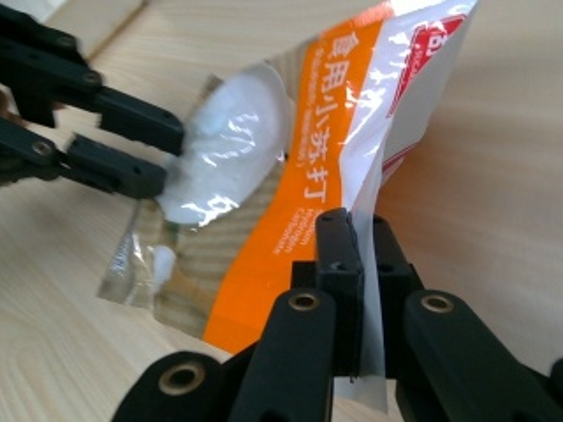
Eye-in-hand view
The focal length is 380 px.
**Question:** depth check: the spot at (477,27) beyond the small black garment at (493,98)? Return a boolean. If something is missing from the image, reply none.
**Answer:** none

